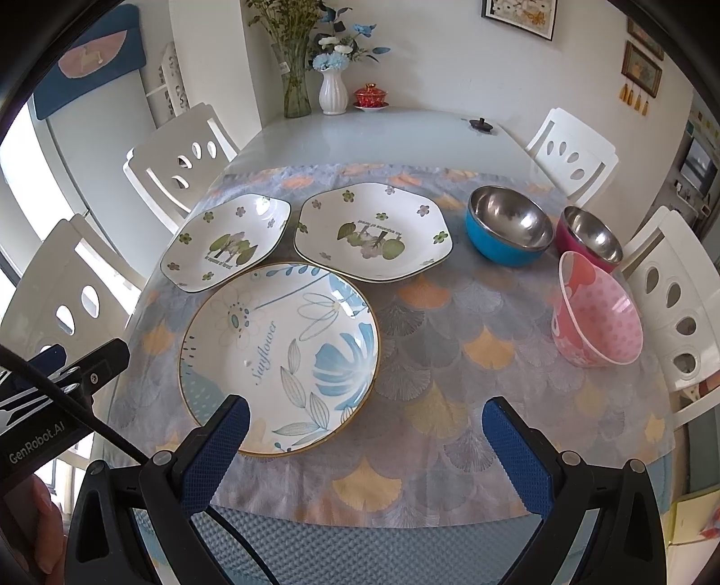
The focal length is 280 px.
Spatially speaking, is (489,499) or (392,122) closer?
(489,499)

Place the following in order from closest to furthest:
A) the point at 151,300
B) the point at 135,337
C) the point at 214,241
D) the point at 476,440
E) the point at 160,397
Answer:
the point at 476,440 < the point at 160,397 < the point at 135,337 < the point at 151,300 < the point at 214,241

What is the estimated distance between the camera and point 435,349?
268 mm

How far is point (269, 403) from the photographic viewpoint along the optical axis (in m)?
0.24

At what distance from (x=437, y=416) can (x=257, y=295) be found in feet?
0.74

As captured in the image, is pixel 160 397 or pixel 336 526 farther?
pixel 160 397

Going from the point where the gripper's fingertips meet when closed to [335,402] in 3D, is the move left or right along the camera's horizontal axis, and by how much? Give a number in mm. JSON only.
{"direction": "left", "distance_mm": 25}

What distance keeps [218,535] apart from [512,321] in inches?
14.75

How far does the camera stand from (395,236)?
35.1 centimetres

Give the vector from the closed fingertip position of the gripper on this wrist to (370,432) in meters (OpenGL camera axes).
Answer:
(0.006, -0.061, -0.098)

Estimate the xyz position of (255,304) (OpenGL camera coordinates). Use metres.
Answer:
(-0.120, 0.017, -0.295)

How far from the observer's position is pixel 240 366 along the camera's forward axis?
0.845 ft

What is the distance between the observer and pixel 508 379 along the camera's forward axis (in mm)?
247

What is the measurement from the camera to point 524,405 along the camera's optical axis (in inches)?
9.13

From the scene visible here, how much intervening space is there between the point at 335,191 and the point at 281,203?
0.08m

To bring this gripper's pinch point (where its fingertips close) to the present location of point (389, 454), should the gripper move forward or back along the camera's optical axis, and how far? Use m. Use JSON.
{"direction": "forward", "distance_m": 0.087}

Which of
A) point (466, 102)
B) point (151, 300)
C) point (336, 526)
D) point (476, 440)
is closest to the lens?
point (336, 526)

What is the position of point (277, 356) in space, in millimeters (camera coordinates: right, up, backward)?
(-83, -36, -264)

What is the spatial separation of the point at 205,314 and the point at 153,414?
0.430 feet

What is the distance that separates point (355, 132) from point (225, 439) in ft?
2.41

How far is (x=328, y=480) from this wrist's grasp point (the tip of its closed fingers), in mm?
128

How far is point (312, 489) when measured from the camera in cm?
20.0

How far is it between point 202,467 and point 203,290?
0.820ft

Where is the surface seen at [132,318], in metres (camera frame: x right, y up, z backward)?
(-0.335, 0.002, -0.302)

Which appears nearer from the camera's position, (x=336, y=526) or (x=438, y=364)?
(x=336, y=526)

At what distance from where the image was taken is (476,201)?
313mm

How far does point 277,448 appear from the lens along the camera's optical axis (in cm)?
19.7
